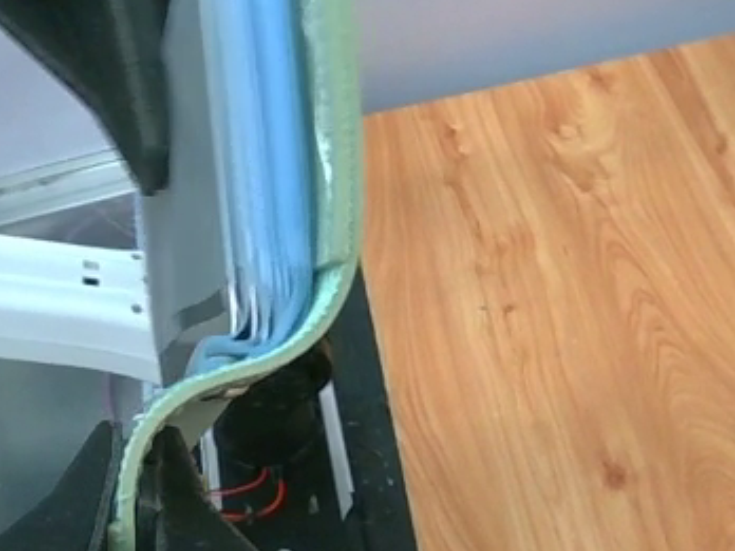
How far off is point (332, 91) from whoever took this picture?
Approx. 11.0 centimeters

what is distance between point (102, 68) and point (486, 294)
Approx. 48.4 centimeters

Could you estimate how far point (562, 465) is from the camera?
Approx. 55.1 centimeters

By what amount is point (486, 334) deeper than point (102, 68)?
Approx. 44.4 centimeters

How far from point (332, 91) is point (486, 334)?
Approx. 51.3 centimeters

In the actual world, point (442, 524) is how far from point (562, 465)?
Approx. 7.8 centimeters

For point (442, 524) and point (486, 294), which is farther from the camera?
Point (486, 294)

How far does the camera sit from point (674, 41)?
Approx. 79.4 centimeters

